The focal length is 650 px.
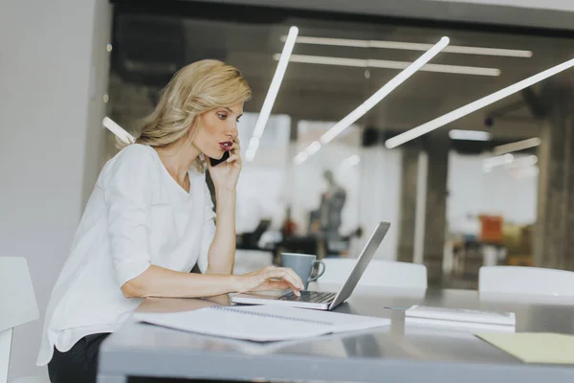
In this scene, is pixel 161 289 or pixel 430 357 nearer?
pixel 430 357

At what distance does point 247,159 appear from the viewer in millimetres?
4426

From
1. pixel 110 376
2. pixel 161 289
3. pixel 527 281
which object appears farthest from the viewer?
pixel 527 281

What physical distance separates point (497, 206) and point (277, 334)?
4131 mm

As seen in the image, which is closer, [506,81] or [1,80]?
[1,80]

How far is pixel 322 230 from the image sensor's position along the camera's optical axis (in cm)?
449

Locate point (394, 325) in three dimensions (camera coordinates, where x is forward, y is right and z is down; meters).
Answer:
(1.17, 0.19, 0.24)

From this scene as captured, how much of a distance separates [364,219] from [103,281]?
10.0 feet

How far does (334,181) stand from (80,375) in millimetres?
3141

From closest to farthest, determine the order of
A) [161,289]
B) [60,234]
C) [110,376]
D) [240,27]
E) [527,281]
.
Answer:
[110,376] → [161,289] → [527,281] → [60,234] → [240,27]

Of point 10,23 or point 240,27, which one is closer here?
point 10,23

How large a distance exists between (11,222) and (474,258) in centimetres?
313

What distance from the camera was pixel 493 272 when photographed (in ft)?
8.52

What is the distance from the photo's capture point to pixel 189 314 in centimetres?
106

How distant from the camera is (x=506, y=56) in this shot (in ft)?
15.3

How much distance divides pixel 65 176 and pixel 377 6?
7.36ft

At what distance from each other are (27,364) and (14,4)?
2066 mm

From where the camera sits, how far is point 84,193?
382cm

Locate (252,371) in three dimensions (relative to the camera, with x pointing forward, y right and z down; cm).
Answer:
(78, -4, 22)

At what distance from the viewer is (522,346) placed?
96 cm

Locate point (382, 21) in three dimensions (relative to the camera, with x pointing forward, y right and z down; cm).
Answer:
(453, 66, -119)

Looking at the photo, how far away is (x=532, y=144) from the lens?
4.83 meters

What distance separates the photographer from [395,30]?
4555 mm
